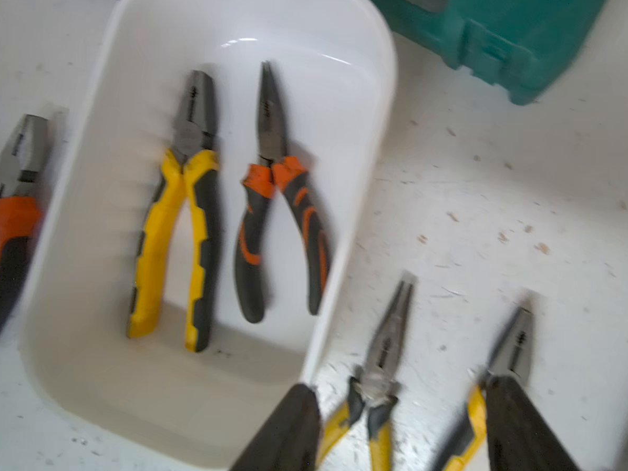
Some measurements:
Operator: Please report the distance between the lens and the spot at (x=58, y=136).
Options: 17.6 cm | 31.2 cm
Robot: 31.2 cm
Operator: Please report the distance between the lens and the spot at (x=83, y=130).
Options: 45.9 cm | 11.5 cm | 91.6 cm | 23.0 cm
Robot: 23.0 cm
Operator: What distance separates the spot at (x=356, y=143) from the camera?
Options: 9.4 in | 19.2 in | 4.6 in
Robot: 9.4 in
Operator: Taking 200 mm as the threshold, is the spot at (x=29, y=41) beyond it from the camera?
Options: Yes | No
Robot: Yes
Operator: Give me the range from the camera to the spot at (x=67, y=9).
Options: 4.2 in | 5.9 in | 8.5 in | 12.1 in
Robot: 12.1 in
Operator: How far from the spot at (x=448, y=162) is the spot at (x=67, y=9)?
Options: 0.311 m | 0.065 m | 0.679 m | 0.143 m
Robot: 0.311 m
